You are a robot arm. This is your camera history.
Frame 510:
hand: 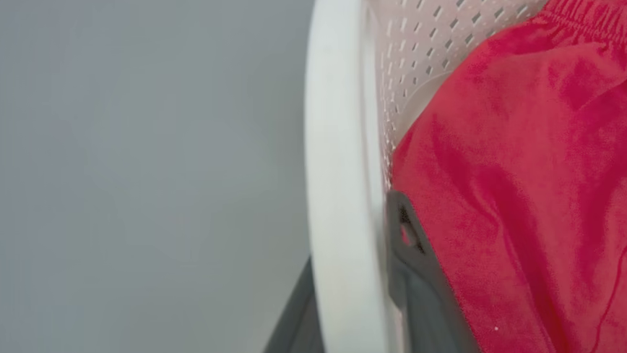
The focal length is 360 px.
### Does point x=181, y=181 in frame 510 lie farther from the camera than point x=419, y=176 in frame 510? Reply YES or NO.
YES

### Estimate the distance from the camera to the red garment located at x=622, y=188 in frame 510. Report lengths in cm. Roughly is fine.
roughly 12 centimetres

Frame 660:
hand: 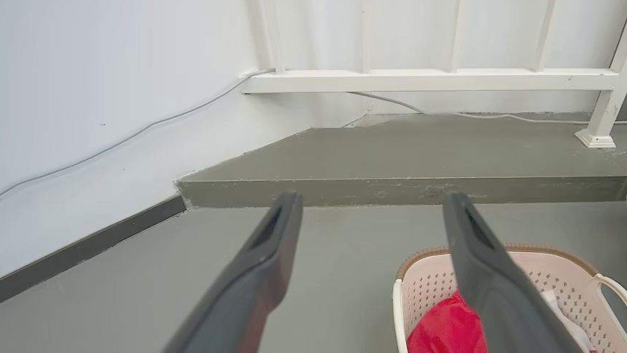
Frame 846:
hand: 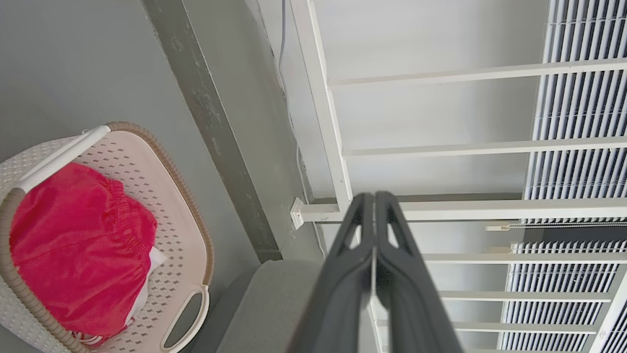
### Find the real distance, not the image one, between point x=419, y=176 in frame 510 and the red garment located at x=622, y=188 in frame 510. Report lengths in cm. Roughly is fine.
roughly 8 centimetres

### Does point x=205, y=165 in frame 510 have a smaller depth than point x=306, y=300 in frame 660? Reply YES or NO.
YES

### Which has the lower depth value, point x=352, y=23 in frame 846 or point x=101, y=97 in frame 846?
point x=101, y=97 in frame 846

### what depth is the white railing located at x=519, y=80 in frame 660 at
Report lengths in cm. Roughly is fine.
roughly 73 centimetres

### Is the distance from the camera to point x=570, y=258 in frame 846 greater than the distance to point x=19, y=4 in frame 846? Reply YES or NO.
YES

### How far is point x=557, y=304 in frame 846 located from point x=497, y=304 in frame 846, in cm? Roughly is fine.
roughly 20 centimetres

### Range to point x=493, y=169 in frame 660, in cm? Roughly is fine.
roughly 76 centimetres

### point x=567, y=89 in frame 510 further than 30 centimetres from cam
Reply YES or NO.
NO

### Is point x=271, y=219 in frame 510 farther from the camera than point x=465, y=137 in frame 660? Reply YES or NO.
NO

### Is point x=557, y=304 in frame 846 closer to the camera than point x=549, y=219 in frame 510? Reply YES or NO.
NO

